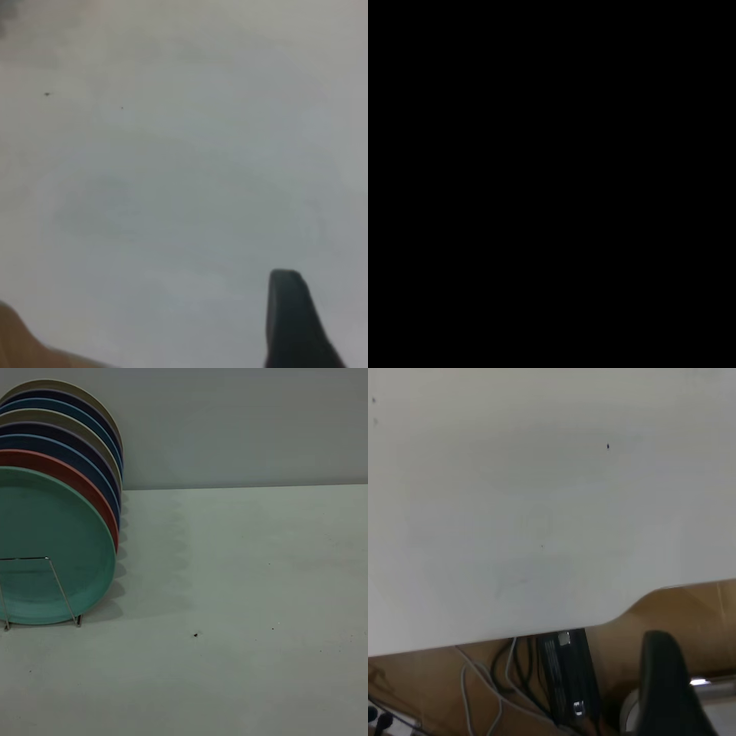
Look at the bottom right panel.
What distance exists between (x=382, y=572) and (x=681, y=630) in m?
1.117

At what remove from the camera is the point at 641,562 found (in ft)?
1.368

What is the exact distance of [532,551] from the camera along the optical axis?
16.48 inches

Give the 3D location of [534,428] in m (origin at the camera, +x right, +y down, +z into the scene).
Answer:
(-0.016, -0.112, 0.431)

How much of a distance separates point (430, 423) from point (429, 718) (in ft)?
3.672

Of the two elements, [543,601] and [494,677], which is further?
[494,677]

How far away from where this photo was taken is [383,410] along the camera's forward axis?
0.435 m

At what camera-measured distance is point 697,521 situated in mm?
420

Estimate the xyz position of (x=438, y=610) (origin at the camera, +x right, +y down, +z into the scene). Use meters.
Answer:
(-0.099, 0.051, 0.413)

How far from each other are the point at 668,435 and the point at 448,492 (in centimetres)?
20.6

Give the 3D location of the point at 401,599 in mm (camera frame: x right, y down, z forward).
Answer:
(-131, 41, 415)

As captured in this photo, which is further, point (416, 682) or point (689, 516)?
point (416, 682)

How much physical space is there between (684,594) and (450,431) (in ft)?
3.595

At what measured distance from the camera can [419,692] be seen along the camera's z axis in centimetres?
136.0

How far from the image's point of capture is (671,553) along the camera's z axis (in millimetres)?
418

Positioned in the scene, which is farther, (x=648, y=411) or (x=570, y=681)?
(x=570, y=681)

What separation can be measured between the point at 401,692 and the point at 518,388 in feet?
3.769

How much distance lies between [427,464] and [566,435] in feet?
0.420

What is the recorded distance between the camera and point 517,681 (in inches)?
54.33

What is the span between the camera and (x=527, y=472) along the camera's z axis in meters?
0.427

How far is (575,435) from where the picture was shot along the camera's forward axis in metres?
0.430
